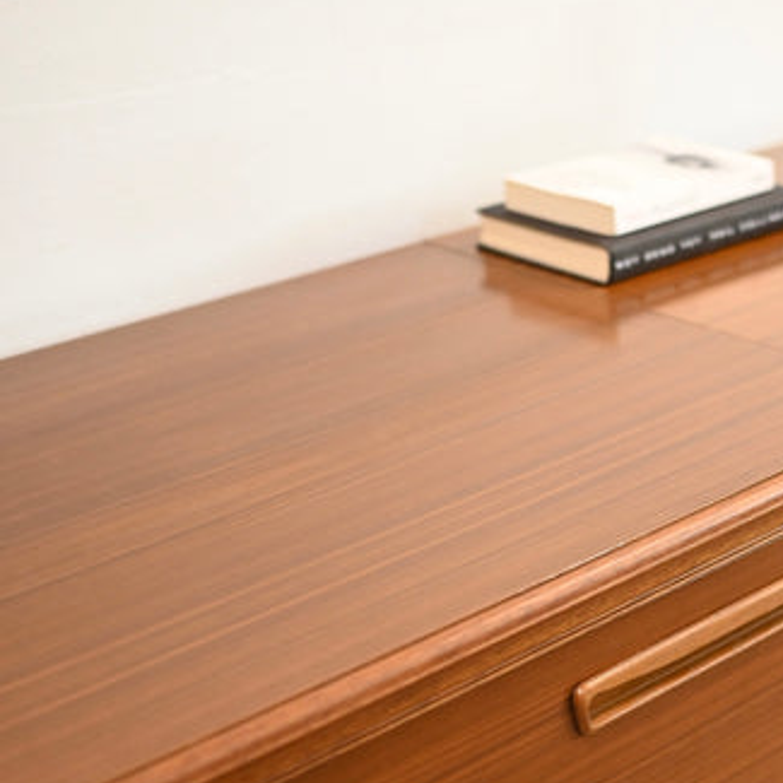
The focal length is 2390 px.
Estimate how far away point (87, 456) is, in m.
1.599
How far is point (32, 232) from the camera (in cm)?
173.1
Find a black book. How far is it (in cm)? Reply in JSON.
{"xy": [639, 242], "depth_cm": 184.1}
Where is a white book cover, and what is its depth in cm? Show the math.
Pixel: (637, 184)
Edge pixels: (504, 198), (774, 172)
Size in the image = √((774 − 504)² + (198 − 172)²) = 271 px
Physical size ≈ 21.4 cm
Distance = focal length × physical size ÷ size in the image = 2390 × 21.4 ÷ 271 = 188.7 cm
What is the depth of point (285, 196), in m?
1.862
